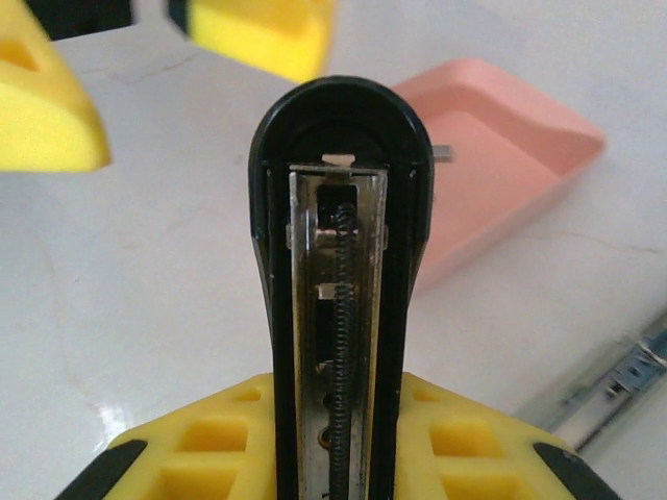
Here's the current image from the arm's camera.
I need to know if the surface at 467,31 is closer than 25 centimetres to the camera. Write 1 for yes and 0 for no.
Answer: 0
